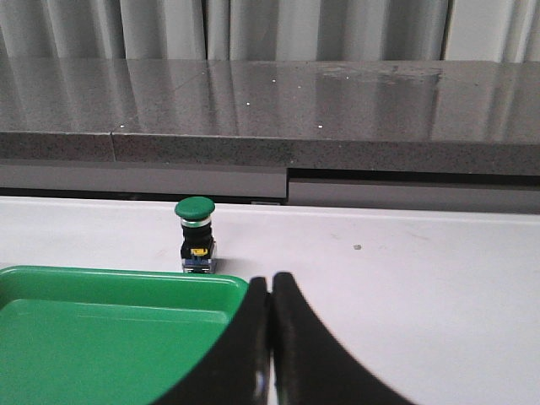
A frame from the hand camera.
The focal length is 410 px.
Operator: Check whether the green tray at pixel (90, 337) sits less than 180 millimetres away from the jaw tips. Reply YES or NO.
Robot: NO
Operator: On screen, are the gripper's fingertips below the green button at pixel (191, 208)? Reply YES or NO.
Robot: YES
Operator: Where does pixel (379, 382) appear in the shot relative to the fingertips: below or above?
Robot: below
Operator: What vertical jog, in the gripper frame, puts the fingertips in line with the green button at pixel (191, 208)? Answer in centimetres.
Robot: 8.2 centimetres down
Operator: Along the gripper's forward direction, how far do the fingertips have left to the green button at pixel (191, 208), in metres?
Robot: 0.265 metres
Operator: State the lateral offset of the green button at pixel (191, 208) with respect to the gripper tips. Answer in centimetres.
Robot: 7.7 centimetres to the left
